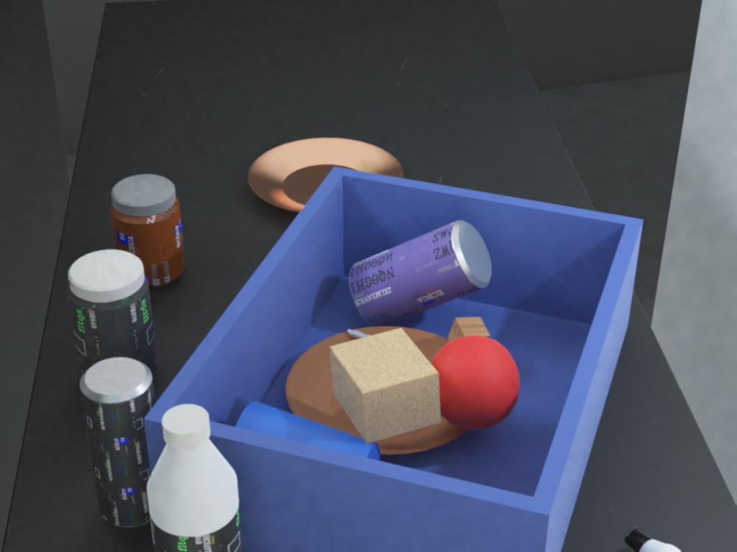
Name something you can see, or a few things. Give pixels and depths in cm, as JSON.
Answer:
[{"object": "can", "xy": [119, 437], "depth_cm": 94.4}, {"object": "bottle", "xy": [193, 489], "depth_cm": 82.6}]

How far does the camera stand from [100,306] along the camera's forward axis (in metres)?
1.08

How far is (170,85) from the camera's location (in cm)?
166.6

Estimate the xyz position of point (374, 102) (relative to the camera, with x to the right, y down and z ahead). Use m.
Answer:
(0.008, -0.222, 1.626)

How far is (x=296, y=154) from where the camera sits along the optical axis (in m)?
1.48

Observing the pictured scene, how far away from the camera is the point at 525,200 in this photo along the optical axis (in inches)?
46.70

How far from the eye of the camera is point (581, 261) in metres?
1.19

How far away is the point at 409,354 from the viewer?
100.7 cm

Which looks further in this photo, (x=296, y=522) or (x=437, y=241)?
(x=437, y=241)

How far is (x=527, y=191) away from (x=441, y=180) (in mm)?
99

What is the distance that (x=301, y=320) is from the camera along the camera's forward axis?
1187 millimetres

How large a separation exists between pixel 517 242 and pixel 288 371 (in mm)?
247

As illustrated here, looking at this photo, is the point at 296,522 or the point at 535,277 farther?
the point at 535,277

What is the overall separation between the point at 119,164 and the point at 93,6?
6.186 feet

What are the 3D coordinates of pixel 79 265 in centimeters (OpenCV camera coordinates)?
(-25.0, -0.9, 110.2)

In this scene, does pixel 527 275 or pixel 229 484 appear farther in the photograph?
pixel 527 275

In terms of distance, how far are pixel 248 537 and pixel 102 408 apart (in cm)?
14.7

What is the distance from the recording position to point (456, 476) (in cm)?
104.6
